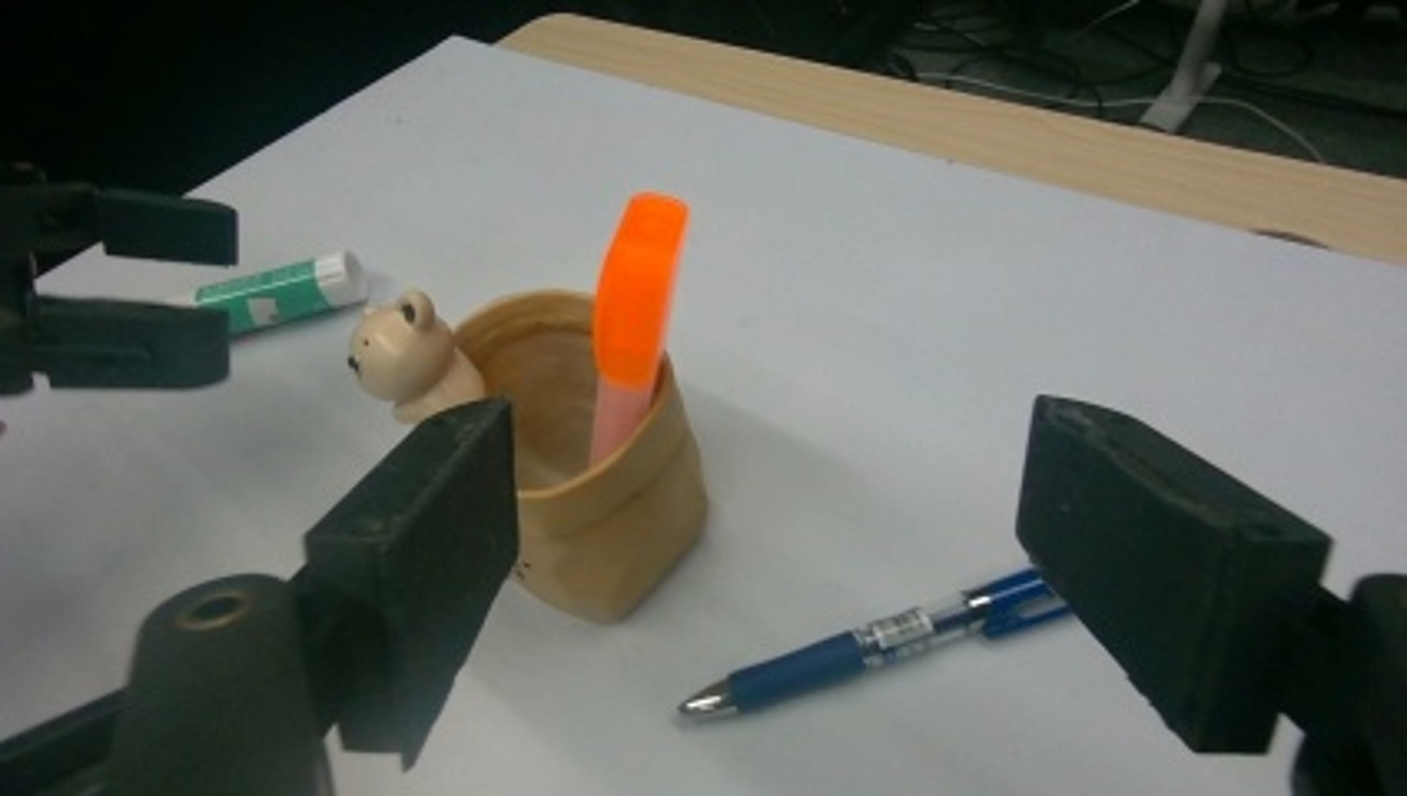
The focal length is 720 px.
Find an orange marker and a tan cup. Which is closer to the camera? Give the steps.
Orange marker: pixel (632, 290), depth ≈ 15.3 cm
Tan cup: pixel (608, 515), depth ≈ 18.6 cm
Comparison: 15.3 < 18.6
Answer: orange marker
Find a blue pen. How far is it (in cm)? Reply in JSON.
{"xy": [1013, 605], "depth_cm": 20.5}
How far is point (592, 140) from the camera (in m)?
0.417
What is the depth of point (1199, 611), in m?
0.068
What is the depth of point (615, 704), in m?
0.212
